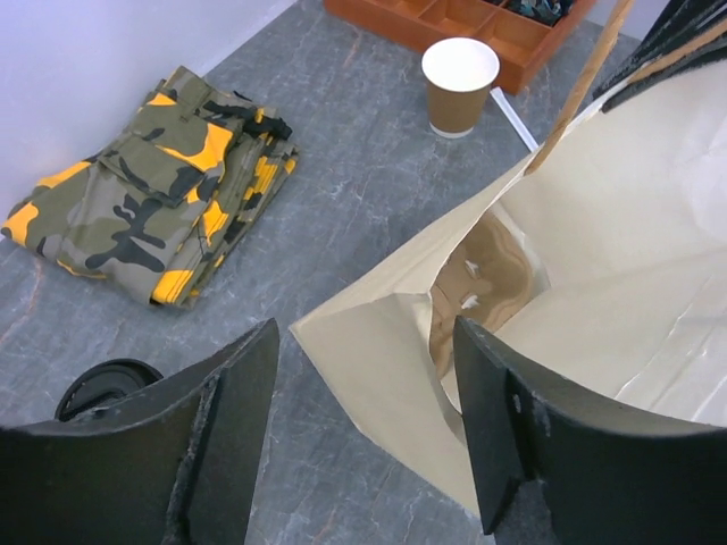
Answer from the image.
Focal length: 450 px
Query: Based on this wrist cam shot, is the camouflage cloth at pixel (144, 216) left of where the TCP is now? (yes/no)
Result: yes
Query: How much more forward travel do the fingers need to be level with the camouflage cloth at pixel (144, 216) (inches)? Answer in a sentence.
Result: The along-axis distance from the fingertips to the camouflage cloth at pixel (144, 216) works out to 11.6 inches.
